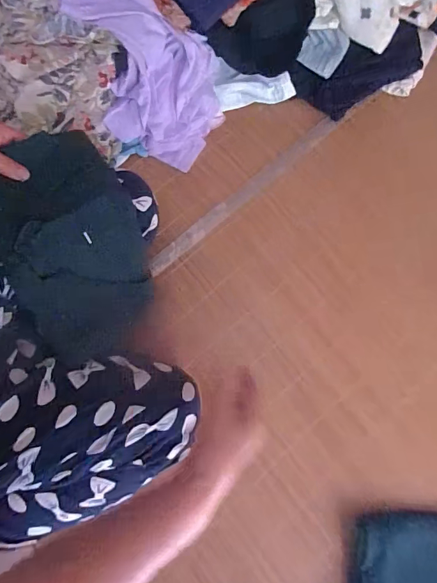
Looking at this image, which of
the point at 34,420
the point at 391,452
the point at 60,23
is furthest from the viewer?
the point at 391,452

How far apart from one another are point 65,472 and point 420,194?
66.1cm

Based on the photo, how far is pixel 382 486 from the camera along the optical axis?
2.005ft

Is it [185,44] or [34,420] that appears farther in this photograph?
[185,44]

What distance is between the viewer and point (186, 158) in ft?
2.036

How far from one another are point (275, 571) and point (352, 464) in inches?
6.68

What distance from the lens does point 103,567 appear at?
1.166 ft

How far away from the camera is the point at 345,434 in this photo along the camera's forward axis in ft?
2.012

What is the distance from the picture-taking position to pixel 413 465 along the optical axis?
0.621m

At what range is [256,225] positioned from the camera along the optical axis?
2.076ft

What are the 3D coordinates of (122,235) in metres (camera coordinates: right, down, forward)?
(-0.125, -0.081, 0.491)

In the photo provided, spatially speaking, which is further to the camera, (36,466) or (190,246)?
(190,246)

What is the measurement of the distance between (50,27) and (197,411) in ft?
1.887

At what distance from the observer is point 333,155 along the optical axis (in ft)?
2.161

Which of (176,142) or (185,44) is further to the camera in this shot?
(176,142)

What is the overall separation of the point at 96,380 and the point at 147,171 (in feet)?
1.095

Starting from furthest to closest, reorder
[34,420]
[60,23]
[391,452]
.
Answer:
[391,452]
[60,23]
[34,420]

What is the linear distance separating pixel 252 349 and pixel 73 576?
0.342 meters

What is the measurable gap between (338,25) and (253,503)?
0.725 m

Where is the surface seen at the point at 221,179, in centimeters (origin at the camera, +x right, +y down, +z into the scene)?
(0.2, -19.9, 63.6)

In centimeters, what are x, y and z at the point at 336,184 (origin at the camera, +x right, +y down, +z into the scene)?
(19.7, -19.5, 66.2)

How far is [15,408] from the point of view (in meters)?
0.418

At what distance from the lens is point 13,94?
0.532 meters
